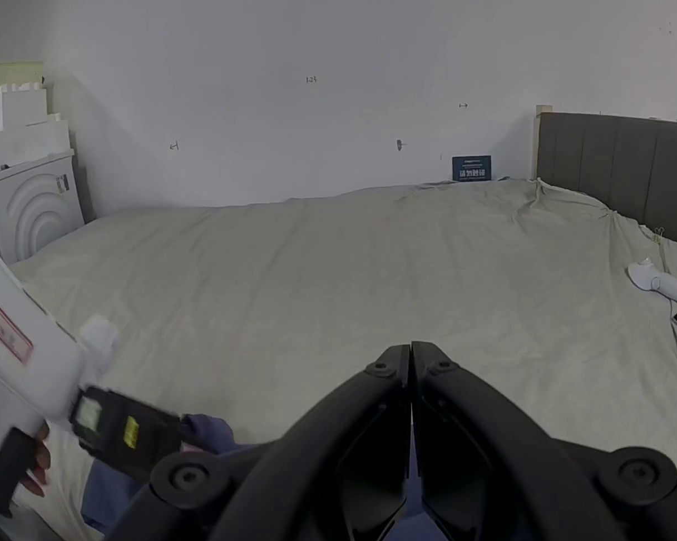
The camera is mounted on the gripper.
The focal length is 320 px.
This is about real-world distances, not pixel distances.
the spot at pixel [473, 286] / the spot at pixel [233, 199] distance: 110.0 cm
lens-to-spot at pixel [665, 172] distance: 41.4 cm
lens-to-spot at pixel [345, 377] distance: 39.7 cm
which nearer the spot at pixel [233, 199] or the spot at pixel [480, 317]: The spot at pixel [480, 317]
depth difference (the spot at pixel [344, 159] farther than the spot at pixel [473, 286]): 68.7 cm
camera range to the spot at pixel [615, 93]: 92.4 cm
